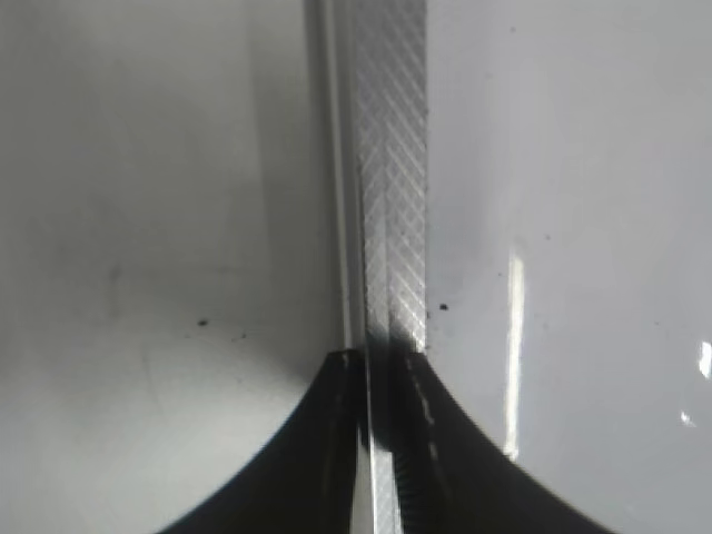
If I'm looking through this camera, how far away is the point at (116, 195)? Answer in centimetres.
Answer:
Approx. 9.9 centimetres
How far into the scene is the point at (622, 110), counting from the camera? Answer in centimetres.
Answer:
Approx. 11.8 centimetres
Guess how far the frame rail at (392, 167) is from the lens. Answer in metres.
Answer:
Approx. 0.102 metres
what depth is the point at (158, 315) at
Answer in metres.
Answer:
Approx. 0.103 metres
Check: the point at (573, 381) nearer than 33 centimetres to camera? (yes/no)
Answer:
Yes
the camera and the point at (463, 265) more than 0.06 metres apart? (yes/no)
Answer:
Yes
